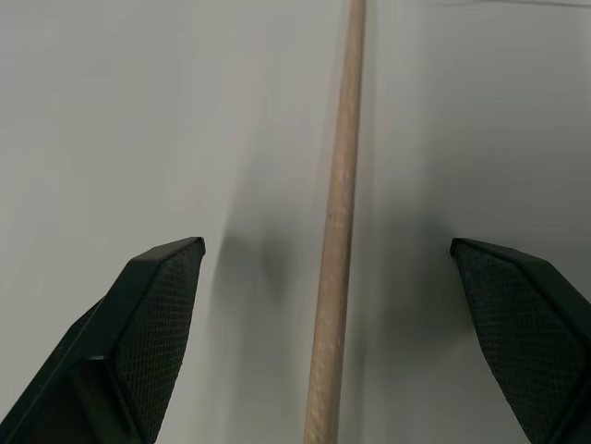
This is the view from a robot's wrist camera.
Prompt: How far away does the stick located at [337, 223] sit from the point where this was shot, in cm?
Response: It's roughly 10 centimeters from the lens.

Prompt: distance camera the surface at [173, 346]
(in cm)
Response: Depth: 8 centimeters.

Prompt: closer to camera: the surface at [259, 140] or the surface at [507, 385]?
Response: The surface at [507, 385].

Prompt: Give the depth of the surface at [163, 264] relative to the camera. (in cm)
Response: That's 7 centimeters.

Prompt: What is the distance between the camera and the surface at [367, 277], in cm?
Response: Estimated at 10 centimeters.

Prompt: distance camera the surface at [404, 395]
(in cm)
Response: About 9 centimeters from the camera.

